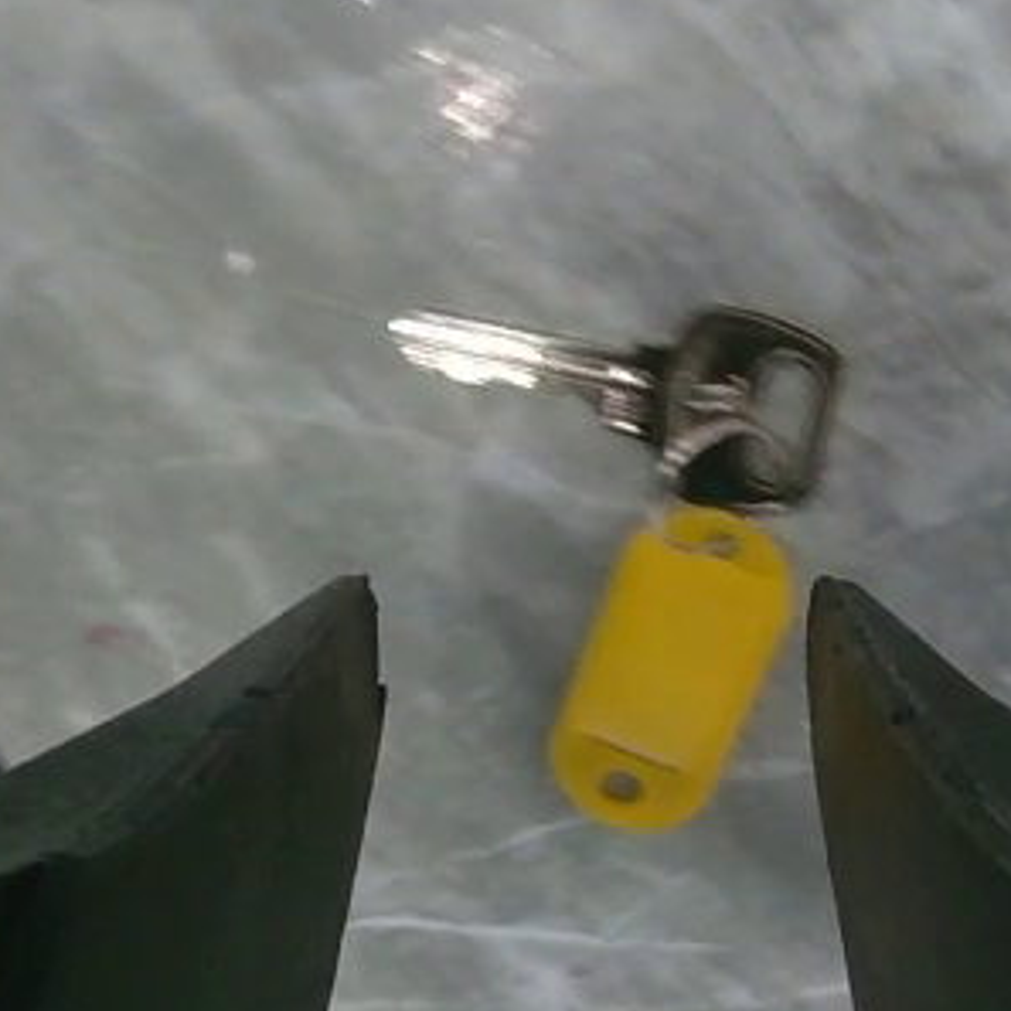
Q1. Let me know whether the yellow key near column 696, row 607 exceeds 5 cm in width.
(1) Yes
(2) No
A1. (2) No

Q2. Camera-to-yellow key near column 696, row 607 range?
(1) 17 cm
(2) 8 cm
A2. (1) 17 cm

